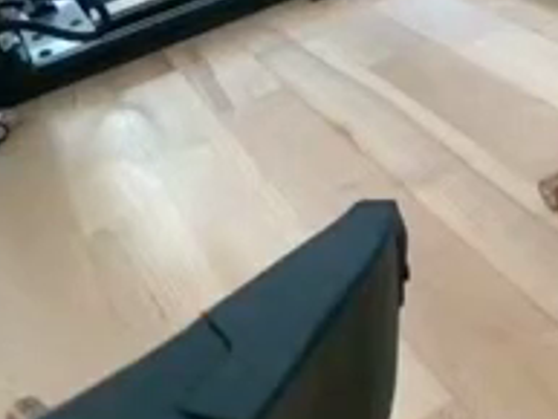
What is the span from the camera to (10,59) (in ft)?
2.368

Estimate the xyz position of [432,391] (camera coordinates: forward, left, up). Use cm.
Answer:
(33.1, -5.4, -6.3)

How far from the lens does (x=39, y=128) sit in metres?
0.675

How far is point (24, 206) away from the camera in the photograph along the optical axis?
22.38 inches

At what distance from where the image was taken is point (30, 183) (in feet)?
1.950

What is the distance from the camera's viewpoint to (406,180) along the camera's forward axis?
0.456 meters

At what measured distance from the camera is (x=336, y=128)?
531mm

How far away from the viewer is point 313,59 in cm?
62.8

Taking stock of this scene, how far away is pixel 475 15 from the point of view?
608mm

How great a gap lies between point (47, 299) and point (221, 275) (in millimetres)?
85

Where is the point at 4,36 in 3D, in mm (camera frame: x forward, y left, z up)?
(727, 194, 128)

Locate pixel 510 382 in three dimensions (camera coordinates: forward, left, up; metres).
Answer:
(0.321, -0.079, -0.059)

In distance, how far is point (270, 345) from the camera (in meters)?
0.073

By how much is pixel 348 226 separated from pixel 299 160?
41.3 centimetres
